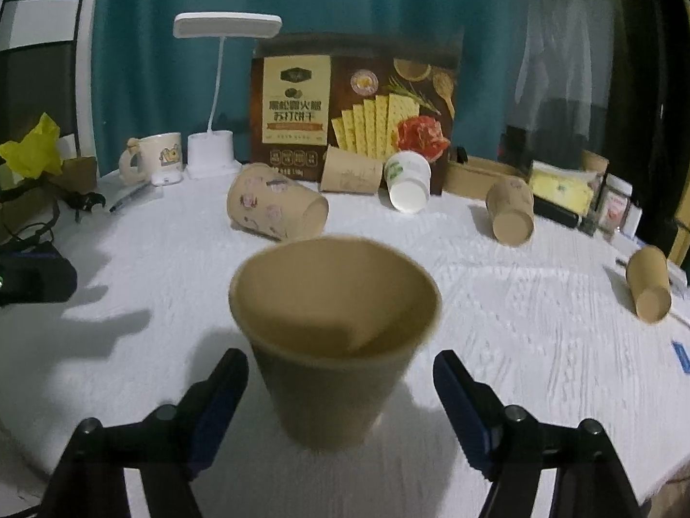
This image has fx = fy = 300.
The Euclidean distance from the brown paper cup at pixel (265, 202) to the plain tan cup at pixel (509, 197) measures 28.7 centimeters.
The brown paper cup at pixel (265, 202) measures 5.9 centimeters across.
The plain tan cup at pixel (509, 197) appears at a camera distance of 31.7 centimeters.
